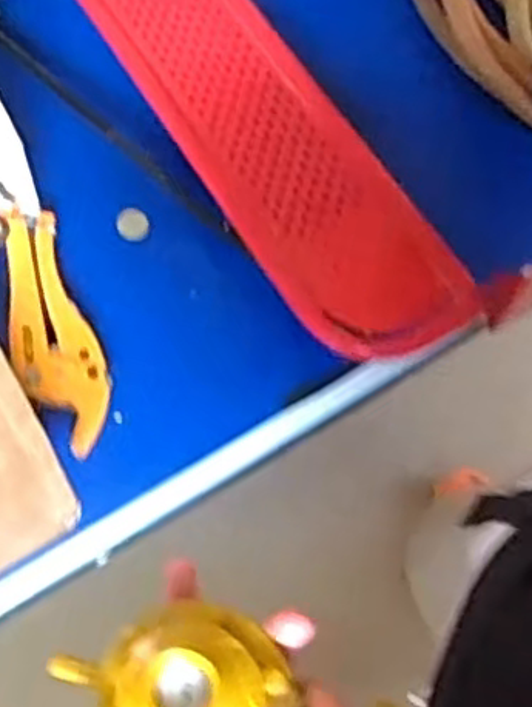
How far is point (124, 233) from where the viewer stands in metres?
0.836

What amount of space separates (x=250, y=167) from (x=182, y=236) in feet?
0.291

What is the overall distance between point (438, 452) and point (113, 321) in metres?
0.816

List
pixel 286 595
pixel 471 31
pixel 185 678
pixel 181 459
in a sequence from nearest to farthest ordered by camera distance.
pixel 185 678 → pixel 181 459 → pixel 471 31 → pixel 286 595

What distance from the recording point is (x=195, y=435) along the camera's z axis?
0.787m

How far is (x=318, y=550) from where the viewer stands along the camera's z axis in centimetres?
154.5

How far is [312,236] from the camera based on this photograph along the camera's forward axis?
80.1 cm

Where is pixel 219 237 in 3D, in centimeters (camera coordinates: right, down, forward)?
(-4.3, -10.6, 85.8)

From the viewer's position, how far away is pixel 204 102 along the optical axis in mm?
838

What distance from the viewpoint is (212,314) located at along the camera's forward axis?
2.753ft

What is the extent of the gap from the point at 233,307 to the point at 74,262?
148 mm

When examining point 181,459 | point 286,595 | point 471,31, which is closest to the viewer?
point 181,459

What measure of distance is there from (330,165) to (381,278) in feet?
0.383

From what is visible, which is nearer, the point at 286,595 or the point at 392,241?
the point at 392,241

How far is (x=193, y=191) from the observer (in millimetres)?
867

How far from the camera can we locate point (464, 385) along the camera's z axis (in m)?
1.429

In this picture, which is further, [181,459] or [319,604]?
[319,604]

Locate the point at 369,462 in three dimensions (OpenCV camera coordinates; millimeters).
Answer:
(157, 169, 1515)

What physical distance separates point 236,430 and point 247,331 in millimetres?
95

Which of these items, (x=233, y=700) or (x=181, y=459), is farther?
(x=181, y=459)

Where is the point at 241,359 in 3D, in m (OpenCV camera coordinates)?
(-0.023, 0.005, 0.826)

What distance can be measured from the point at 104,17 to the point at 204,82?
0.129 metres

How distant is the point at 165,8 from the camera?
34.51 inches
